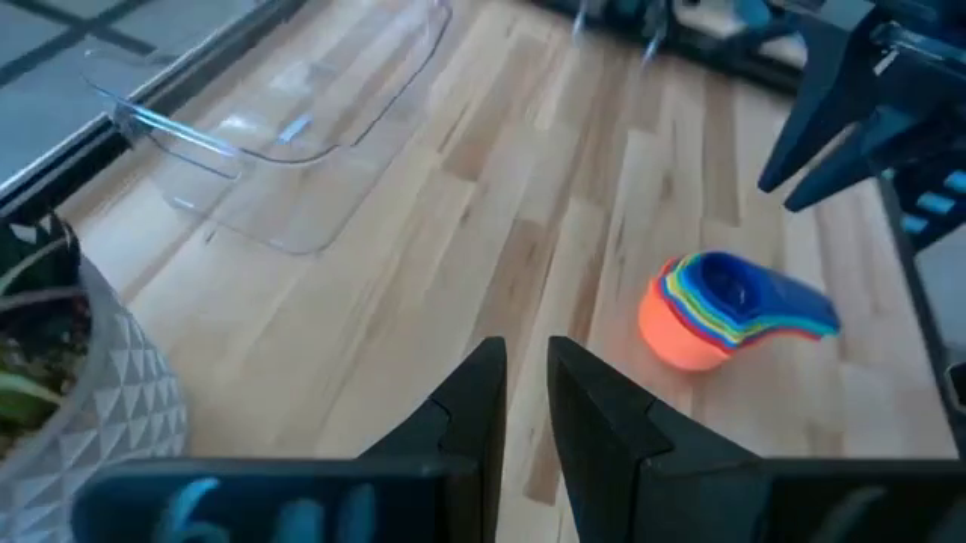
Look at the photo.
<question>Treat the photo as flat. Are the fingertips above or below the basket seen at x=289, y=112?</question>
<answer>In the photo, the fingertips are below the basket seen at x=289, y=112.</answer>
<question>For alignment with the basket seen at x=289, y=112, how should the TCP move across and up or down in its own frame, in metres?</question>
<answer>Shift 0.200 m left and 0.044 m up.</answer>
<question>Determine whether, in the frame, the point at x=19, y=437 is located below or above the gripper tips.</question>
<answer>The point at x=19, y=437 appears below the gripper tips in the frame.</answer>
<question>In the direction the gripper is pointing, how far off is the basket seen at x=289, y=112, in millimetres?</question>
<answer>The basket seen at x=289, y=112: 392 mm.</answer>
